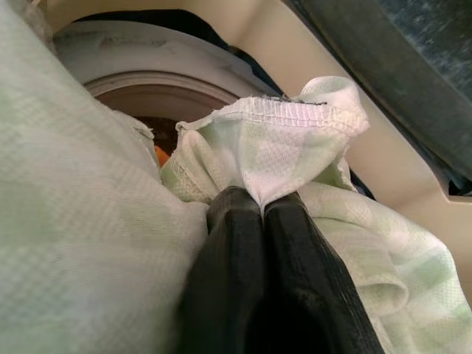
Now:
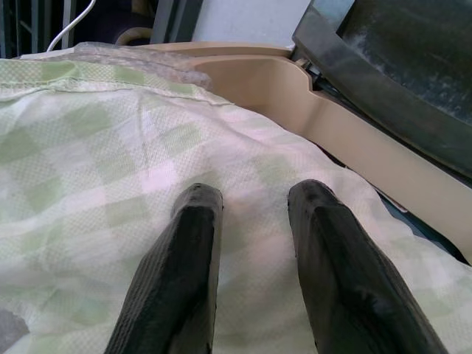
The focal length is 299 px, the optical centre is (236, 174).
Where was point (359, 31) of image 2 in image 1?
out of view
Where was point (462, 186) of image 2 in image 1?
[402, 140]
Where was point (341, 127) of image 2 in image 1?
[286, 41]
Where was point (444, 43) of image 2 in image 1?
out of view
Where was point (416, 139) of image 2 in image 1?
[369, 76]
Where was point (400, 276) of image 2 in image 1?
on the gripper
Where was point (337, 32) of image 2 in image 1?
out of view
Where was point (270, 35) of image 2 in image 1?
out of view
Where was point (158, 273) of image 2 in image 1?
on the gripper
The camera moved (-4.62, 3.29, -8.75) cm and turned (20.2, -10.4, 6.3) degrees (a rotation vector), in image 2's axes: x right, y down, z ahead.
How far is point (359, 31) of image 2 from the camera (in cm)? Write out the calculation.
Same point in image 1: out of view, so can't triangulate
Estimated depth ≈ 39.7 cm
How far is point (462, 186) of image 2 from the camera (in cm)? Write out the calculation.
Same point in image 1: (402, 140)
Lens distortion: small
With the camera's turn undone = (402, 140) rotated by (-20.2, 10.4, -6.3) degrees = (485, 225)
Disparity in y = 225 - 186 = 39 px
Pixels from centre = 225 - 174 = 51 px
Depth = (focal length × move down - pixels from centre × move ahead) / disparity = (299 × 3.29 - 51 × (-8.75)) / 39 = (983.71 - (-446.25)) / 39 = 1429.96 / 39 = 36.7 cm
